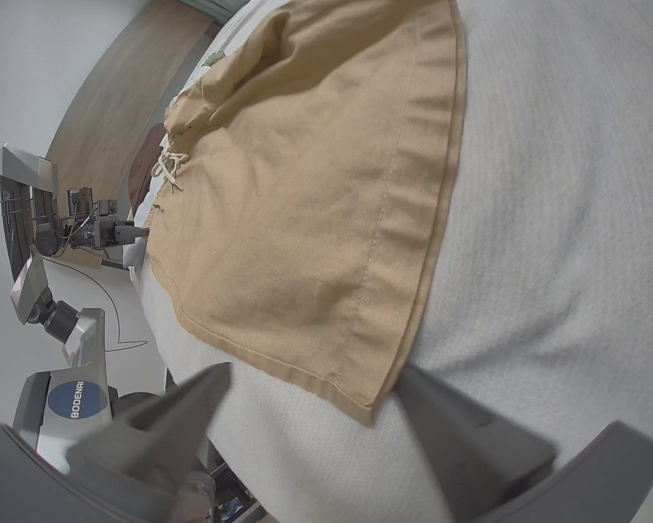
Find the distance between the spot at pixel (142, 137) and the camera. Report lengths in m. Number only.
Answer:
0.722
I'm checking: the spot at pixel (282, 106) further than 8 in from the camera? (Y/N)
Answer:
N
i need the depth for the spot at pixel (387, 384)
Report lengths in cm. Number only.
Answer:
7.1
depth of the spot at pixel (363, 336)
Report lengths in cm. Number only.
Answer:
7.6
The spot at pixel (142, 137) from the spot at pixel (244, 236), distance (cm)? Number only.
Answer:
112.8
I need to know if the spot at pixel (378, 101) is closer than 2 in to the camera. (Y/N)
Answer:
N
